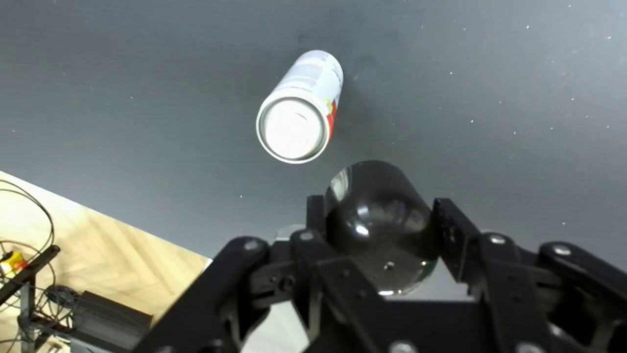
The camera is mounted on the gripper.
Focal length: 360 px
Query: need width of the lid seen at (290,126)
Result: 4.1 cm
